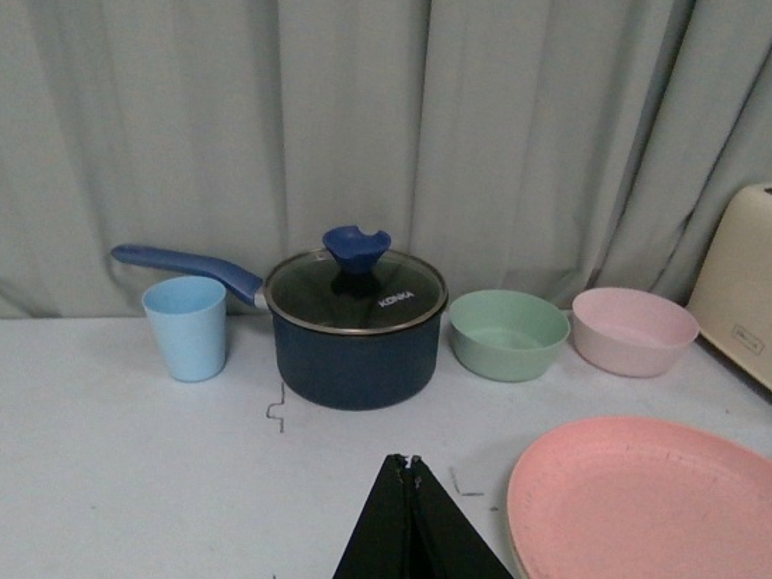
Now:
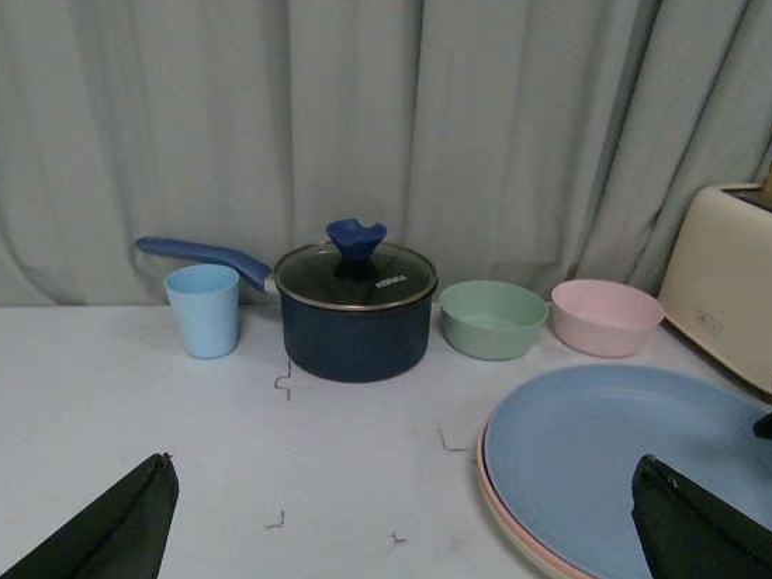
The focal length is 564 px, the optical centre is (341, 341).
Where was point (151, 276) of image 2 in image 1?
[130, 285]
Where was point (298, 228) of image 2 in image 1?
[292, 233]
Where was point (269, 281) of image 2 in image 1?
[259, 296]
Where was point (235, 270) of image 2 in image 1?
[222, 283]
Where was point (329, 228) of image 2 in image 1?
[326, 237]
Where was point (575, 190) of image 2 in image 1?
[601, 190]
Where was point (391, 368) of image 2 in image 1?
[396, 394]
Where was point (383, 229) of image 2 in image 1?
[386, 239]
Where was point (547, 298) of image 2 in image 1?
[567, 309]
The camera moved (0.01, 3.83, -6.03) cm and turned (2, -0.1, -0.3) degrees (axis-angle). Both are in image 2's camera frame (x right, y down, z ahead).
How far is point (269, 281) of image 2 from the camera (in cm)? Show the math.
In image 1: (259, 296)
Lens distortion: small
With the camera's turn undone = (259, 296) rotated by (-2, 0.1, 0.3) degrees = (260, 315)
Parallax in y = 315 - 281 = 34 px
Pixels from centre = 315 - 341 = -26 px
Depth = (focal length * move down - pixels from centre * move ahead) / parallax = (564 * 3.83 - (-26) * (-6.03)) / 34 = (2160.12 - 156.78) / 34 = 2003.34 / 34 = 58.9 cm
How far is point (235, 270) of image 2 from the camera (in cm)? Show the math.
In image 1: (222, 283)
Lens distortion: small
With the camera's turn undone = (222, 283) rotated by (-2, 0.1, 0.3) degrees = (224, 302)
Parallax in y = 302 - 270 = 32 px
Pixels from centre = 302 - 341 = -39 px
Depth = (focal length * move down - pixels from centre * move ahead) / parallax = (564 * 3.83 - (-39) * (-6.03)) / 32 = (2160.12 - 235.17) / 32 = 1924.95 / 32 = 60.2 cm
